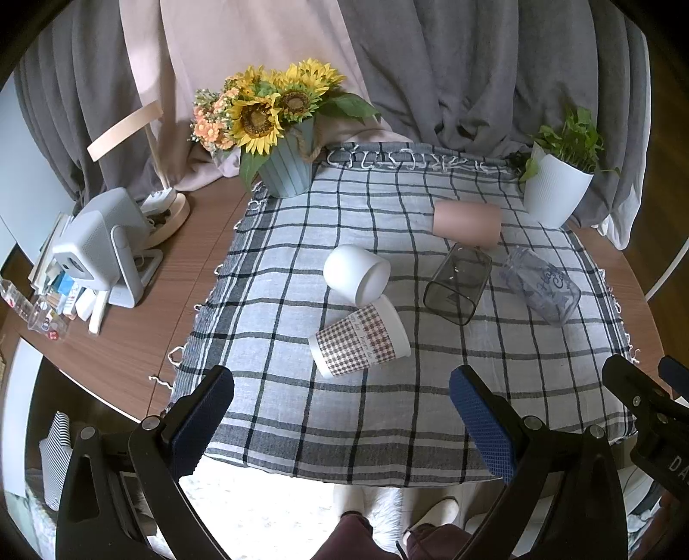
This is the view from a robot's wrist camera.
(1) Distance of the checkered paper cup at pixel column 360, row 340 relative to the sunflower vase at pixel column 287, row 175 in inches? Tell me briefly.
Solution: The distance is about 14.3 inches.
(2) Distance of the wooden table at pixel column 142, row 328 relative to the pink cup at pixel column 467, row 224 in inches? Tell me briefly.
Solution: The distance is about 21.8 inches.
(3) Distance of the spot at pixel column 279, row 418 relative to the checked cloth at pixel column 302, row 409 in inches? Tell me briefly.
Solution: The distance is about 1.1 inches.
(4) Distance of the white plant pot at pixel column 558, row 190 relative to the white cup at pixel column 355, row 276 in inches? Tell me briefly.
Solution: The distance is about 16.9 inches.
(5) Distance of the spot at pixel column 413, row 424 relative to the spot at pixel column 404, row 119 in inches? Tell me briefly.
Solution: The distance is about 24.9 inches.
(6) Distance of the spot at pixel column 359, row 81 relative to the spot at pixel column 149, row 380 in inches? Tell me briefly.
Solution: The distance is about 27.6 inches.
